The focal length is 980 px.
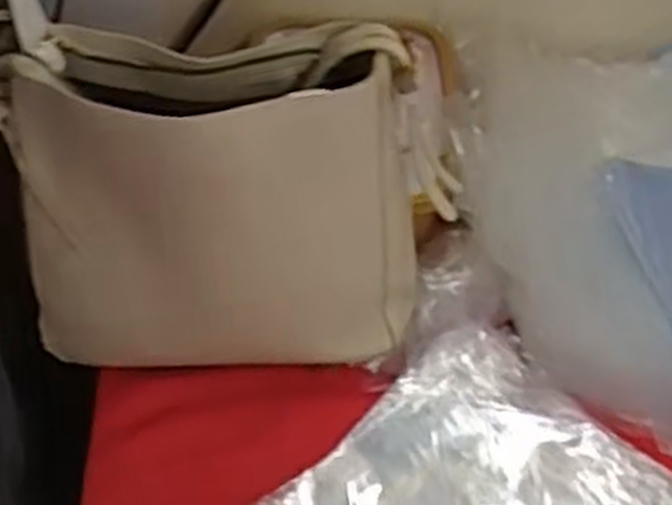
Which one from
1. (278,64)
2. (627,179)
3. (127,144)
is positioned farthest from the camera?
(627,179)

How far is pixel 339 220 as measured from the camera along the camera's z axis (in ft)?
2.071

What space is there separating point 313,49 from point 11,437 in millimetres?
483

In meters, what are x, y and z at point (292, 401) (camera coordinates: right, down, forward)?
(-0.032, 0.102, 0.688)

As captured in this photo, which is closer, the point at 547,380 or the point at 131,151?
the point at 131,151

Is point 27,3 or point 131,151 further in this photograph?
point 27,3

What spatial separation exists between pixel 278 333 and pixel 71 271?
15.0cm

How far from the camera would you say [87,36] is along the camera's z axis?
62.4cm

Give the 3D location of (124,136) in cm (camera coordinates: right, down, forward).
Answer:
(-12.2, -6.6, 55.0)

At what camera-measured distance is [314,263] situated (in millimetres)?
654

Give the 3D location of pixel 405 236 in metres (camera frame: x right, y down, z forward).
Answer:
(0.043, -0.011, 0.652)

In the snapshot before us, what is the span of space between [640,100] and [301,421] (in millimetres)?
393

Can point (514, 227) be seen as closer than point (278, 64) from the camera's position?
No

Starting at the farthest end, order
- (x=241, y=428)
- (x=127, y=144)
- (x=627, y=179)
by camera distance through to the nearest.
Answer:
(x=627, y=179) > (x=241, y=428) > (x=127, y=144)

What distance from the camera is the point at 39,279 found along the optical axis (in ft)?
2.154

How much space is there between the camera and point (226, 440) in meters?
0.671

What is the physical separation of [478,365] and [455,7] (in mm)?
411

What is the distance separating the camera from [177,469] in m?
0.655

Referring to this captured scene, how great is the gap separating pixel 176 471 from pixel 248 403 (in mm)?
69

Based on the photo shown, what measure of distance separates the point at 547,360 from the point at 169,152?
11.66 inches

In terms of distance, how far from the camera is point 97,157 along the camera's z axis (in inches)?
22.37

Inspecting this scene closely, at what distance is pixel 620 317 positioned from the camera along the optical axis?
69.7cm

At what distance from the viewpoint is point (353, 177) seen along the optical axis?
0.603m
